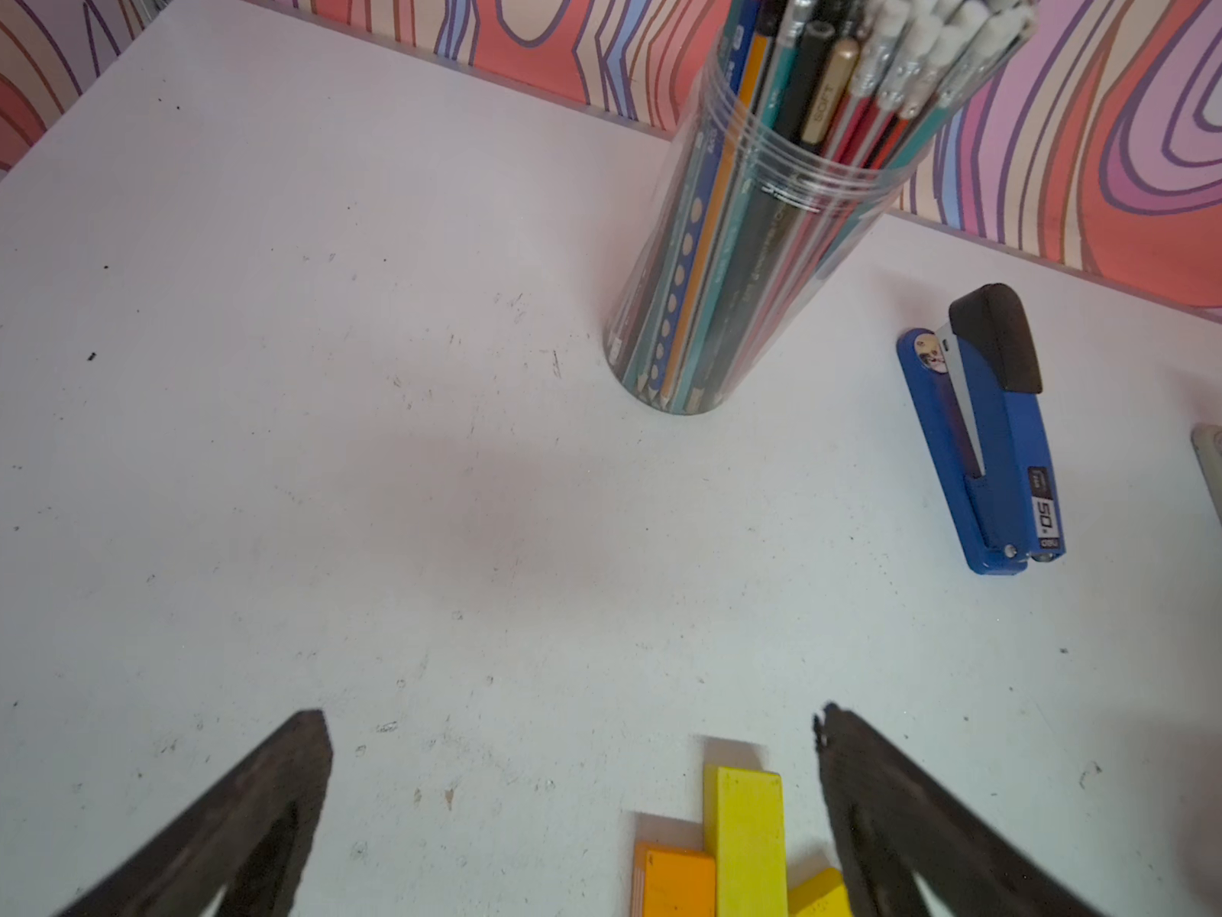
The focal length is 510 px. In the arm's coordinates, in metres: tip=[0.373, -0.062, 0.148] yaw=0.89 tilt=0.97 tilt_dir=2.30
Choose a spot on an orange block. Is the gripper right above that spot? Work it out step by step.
Orange block: at (677, 881)
Where the gripper would land: (499, 739)
Offset right in the picture ≈ 0.067 m
Offset up in the picture ≈ -0.045 m
Picture right, in the arm's axes = (cos(yaw), sin(yaw)) = (cos(0.89), sin(0.89)) = (0.629, 0.777)
Picture up, in the arm's axes = (-sin(yaw), cos(yaw)) = (-0.777, 0.629)
Move = offset right · picture right + offset up · picture up = 0.067 · (0.629, 0.777) + (-0.045) · (-0.777, 0.629) = (0.077, 0.024) m
Goal = tip + move = (0.373, -0.062) + (0.077, 0.024) = (0.450, -0.038) m
Distance to move = √(0.077² + 0.024²) = 0.081 m
Lined up (within 0.02 m)? 0.081 ≥ 0.02, so no
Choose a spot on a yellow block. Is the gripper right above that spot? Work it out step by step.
Yellow block: at (744, 842)
Where the gripper would land: (499, 739)
Offset right in the picture ≈ 0.096 m
Offset up in the picture ≈ -0.034 m
Picture right, in the arm's axes = (cos(yaw), sin(yaw)) = (cos(0.89), sin(0.89)) = (0.629, 0.777)
Picture up, in the arm's axes = (-sin(yaw), cos(yaw)) = (-0.777, 0.629)
Move = offset right · picture right + offset up · picture up = 0.096 · (0.629, 0.777) + (-0.034) · (-0.777, 0.629) = (0.087, 0.053) m
Goal = tip + move = (0.373, -0.062) + (0.087, 0.053) = (0.460, -0.009) m
Distance to move = √(0.087² + 0.053²) = 0.102 m
Lined up (within 0.02 m)? 0.102 ≥ 0.02, so no
